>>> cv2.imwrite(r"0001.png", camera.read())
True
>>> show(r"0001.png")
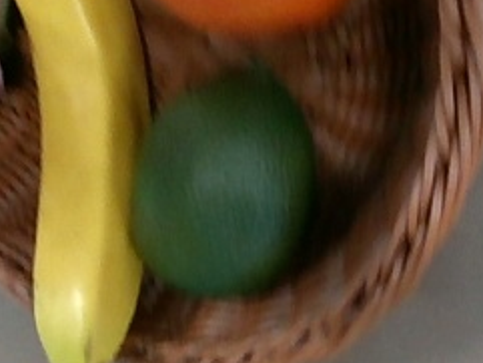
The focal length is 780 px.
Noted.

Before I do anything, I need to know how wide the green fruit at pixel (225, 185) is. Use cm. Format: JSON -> {"estimate_cm": 6.2}
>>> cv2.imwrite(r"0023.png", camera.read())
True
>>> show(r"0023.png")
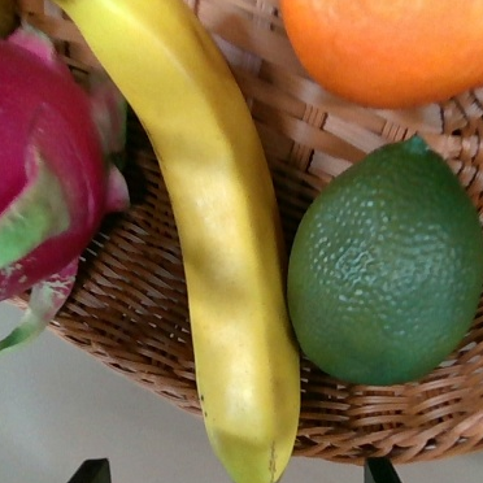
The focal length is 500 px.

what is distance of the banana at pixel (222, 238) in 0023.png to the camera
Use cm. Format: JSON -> {"estimate_cm": 17.8}
